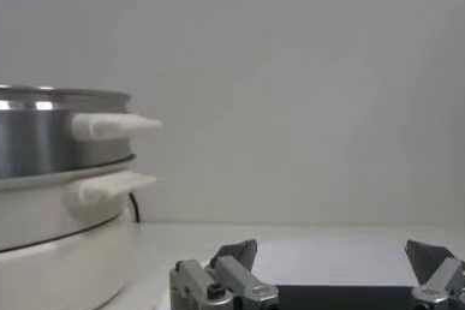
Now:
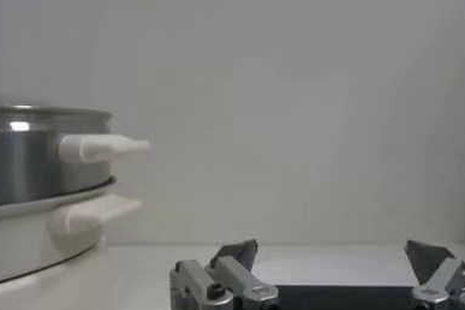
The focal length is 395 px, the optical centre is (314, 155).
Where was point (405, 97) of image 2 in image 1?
[434, 72]
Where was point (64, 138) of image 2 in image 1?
[76, 117]
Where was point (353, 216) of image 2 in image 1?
[380, 196]
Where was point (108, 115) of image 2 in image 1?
[127, 96]
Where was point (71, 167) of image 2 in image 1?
[87, 144]
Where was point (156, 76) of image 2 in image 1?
[185, 58]
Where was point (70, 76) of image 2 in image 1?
[107, 61]
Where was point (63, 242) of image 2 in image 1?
[80, 212]
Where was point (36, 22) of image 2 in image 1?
[76, 11]
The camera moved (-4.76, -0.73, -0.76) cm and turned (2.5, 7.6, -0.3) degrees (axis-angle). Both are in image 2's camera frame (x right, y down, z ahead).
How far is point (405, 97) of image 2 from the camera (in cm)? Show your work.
Match in image 1: (434, 72)
Lens distortion: small
With the camera's turn undone = (434, 72) rotated by (-2.5, -7.6, 0.3) degrees = (378, 93)
Parallax in x = 378 - 405 = -27 px
Pixels from centre = 378 - 314 = 64 px
Depth = (focal length × move right - pixels from centre × move ahead) / parallax = (395 × (-4.76) - 64 × (-0.76)) / (-27) = (-1880.2 - (-48.64)) / (-27) = -1831.56 / (-27) = 67.8 cm
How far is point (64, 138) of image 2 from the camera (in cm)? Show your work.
Match in image 1: (76, 117)
Lens distortion: small
With the camera's turn undone = (76, 117) rotated by (-2.5, -7.6, 0.3) degrees = (-1, 130)
Parallax in x = -1 - 64 = -65 px
Pixels from centre = -1 - 314 = -315 px
Depth = (focal length × move right - pixels from centre × move ahead) / parallax = (395 × (-4.76) - (-315) × (-0.76)) / (-65) = (-1880.2 - 239.4) / (-65) = -2119.6 / (-65) = 32.6 cm
